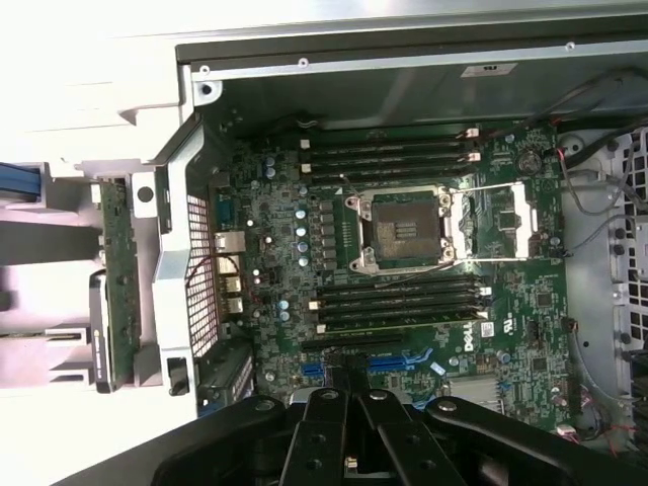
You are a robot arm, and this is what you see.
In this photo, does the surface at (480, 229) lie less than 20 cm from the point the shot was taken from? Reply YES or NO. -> NO.
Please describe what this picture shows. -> The picture shows an overhead view of an open computer case containing a green motherboard with a processor socket, memory slots and cables, with a black gripper at the bottom edge.
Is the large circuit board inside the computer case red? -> No, the large circuit board inside the computer case is green.
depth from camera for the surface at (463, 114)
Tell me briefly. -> 33.3 cm or so.
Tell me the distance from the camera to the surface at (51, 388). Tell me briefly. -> Roughly 37.1 cm.
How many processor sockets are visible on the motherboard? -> There is one processor socket visible on the motherboard.
